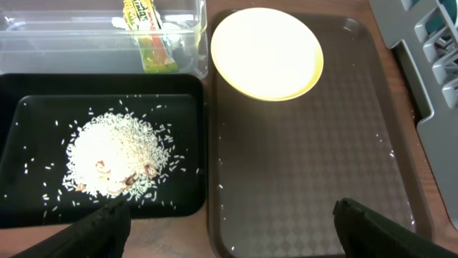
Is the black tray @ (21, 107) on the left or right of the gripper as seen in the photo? Left.
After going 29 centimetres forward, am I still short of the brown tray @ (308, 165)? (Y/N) N.
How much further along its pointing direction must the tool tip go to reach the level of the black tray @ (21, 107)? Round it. 23 centimetres.
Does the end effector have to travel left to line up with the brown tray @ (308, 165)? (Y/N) N.
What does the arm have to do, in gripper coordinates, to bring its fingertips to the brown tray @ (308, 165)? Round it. Right: 11 centimetres, then down: 12 centimetres, then forward: 21 centimetres.
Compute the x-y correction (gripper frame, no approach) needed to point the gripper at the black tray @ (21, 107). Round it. Left: 29 centimetres, then down: 4 centimetres.
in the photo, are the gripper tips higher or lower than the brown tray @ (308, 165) Lower.
